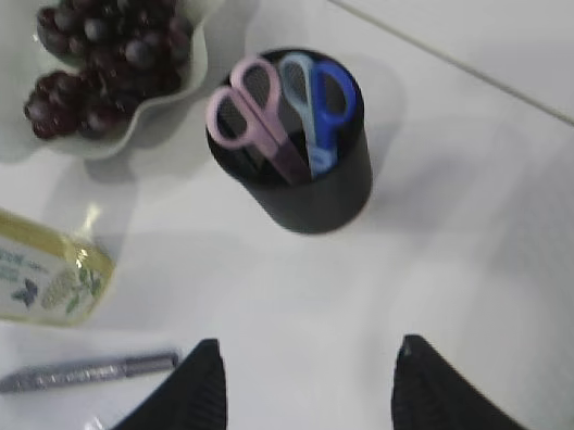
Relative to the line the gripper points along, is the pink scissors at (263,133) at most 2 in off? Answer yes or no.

Yes

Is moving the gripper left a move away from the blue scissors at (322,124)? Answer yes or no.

Yes

